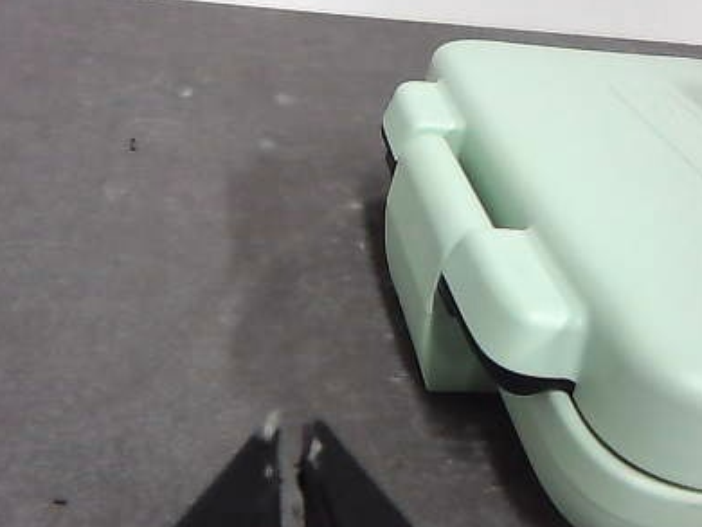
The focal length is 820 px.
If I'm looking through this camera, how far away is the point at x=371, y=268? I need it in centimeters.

37.8 centimeters, roughly.

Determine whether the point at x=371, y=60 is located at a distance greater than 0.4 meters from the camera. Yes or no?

Yes

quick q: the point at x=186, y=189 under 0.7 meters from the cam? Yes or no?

Yes

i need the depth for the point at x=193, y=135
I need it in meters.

Looks like 0.466 meters.

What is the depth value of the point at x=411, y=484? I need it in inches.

The point at x=411, y=484 sits about 10.8 inches away.

